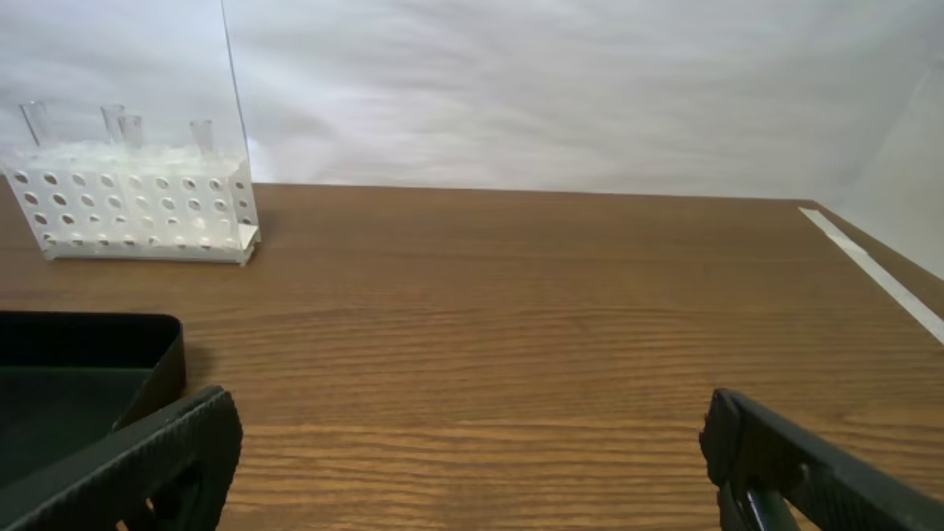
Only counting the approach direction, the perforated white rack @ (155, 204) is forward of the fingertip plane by 32.3 centimetres.
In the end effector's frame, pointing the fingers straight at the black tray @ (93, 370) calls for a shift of 26.3 centimetres left and 14.4 centimetres down.
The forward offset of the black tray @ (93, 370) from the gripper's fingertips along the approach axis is 18.0 centimetres.
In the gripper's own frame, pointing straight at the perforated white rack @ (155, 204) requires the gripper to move down.
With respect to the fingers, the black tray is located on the left.
